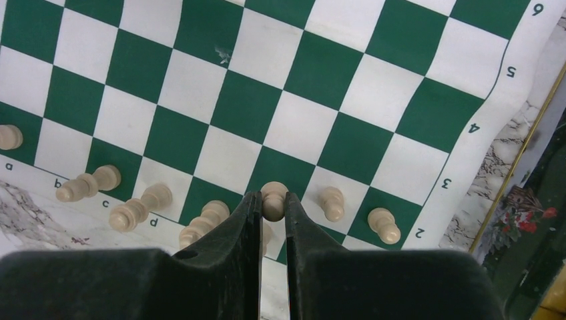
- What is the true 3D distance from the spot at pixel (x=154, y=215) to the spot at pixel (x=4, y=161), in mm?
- I'd say 116 mm.
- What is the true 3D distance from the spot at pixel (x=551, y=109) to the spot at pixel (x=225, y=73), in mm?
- I'd say 193 mm.
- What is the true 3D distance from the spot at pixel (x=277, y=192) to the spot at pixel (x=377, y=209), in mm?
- I'd say 79 mm.
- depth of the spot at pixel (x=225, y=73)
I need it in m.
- It's roughly 0.180 m from the lens.
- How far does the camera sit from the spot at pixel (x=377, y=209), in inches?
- 7.4 in or so.
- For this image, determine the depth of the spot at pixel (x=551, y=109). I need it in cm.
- Depth: 16.6 cm.
